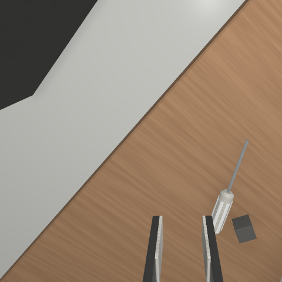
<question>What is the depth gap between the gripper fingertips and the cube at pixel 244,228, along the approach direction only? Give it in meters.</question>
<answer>0.120 m more.</answer>
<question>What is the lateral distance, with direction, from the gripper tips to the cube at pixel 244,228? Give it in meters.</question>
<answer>Something like 0.071 m to the right.</answer>
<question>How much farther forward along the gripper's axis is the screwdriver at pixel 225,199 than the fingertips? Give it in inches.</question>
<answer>About 4.9 in.</answer>
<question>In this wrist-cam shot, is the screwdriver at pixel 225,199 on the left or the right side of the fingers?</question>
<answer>I'm going with right.</answer>
